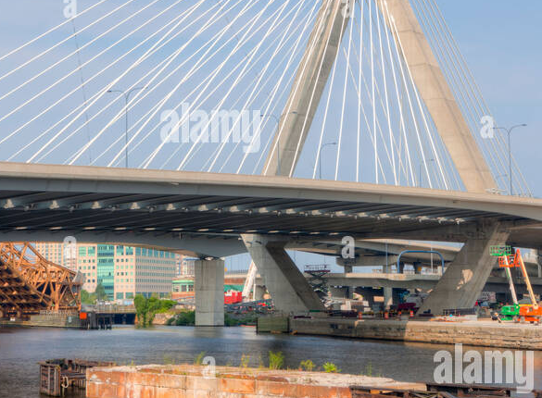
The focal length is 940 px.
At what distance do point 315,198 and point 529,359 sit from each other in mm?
19973

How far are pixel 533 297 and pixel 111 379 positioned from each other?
51.0 meters

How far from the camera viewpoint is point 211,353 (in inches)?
2607

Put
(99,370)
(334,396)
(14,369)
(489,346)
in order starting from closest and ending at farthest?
(334,396) < (99,370) < (14,369) < (489,346)

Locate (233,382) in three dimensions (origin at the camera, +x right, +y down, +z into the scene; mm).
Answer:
(-1350, 6591, 33762)

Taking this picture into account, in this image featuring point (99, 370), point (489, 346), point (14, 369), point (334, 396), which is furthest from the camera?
point (489, 346)

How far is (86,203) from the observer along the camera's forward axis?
66134 mm

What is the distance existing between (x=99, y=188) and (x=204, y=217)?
2080 centimetres

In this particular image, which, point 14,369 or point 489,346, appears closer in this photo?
point 14,369

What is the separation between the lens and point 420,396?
30.7 meters

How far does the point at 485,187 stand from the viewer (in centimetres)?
7730

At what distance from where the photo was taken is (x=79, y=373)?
134 ft

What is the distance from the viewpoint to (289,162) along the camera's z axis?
74.5 metres

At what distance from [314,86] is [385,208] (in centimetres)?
1208

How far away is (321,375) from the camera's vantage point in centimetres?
3513

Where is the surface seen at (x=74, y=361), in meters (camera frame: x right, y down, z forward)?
(-9.00, 7.44, 42.56)

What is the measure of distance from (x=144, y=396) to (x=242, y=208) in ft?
133

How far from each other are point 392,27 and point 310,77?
7.73 meters

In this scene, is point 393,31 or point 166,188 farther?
point 393,31

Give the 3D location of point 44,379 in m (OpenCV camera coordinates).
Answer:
(-10.05, 7.98, 41.10)

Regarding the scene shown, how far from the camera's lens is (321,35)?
74.5 meters

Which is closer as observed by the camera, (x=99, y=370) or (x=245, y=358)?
(x=99, y=370)

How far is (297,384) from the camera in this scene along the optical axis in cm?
3233
